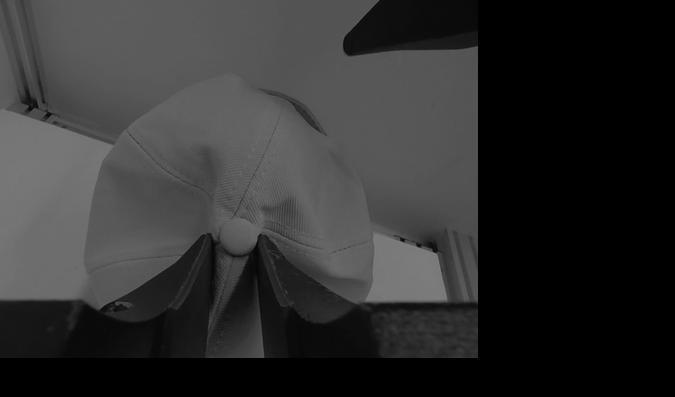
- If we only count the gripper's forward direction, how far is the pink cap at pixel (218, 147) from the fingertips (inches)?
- 1.3 inches
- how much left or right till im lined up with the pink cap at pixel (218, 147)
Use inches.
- left 0.3 inches
